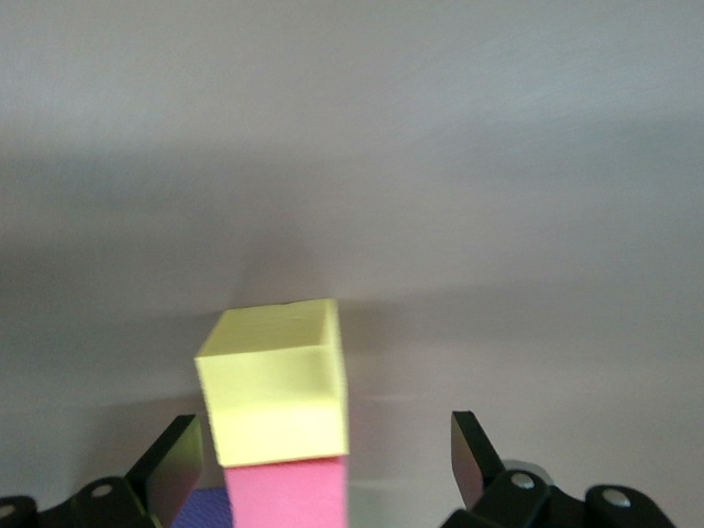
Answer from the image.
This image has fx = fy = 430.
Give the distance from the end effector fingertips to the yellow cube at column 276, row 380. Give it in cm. 3.7 centimeters
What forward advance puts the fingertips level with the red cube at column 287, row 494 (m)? 0.046 meters
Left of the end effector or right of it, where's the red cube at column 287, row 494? left
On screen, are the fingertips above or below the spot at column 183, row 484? above
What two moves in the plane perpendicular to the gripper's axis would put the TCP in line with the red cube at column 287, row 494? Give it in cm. 2.3 centimeters left, then 6.3 centimeters down
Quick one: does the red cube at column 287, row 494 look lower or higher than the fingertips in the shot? lower
